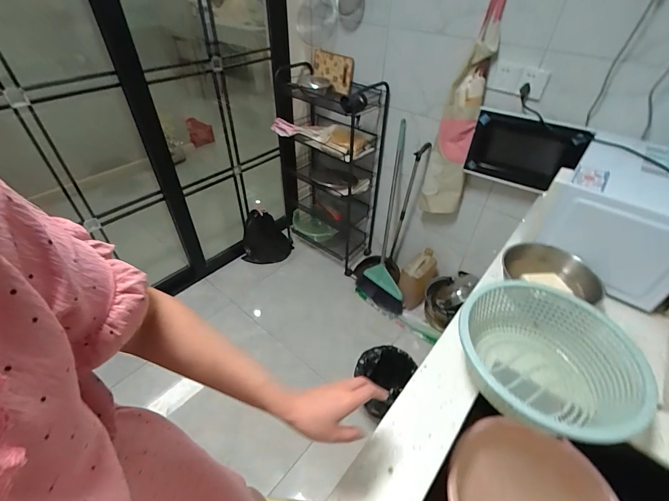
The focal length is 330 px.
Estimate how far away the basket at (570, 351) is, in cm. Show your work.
Edges: (458, 322), (658, 403)
Actual span ≈ 42.2 cm
Span in pixels = √((658 - 458)² + (403 - 322)²) = 216 px
Distance from the camera = focal length · actual span / span in pixels = 330 · 42.2 / 216 = 64.5 cm
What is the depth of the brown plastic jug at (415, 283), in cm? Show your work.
Edges: (433, 251), (403, 308)
Actual span ≈ 34.0 cm
Span in pixels = √((433 - 403)² + (308 - 251)²) = 64 px
Distance from the camera = focal length · actual span / span in pixels = 330 · 34.0 / 64 = 175.3 cm
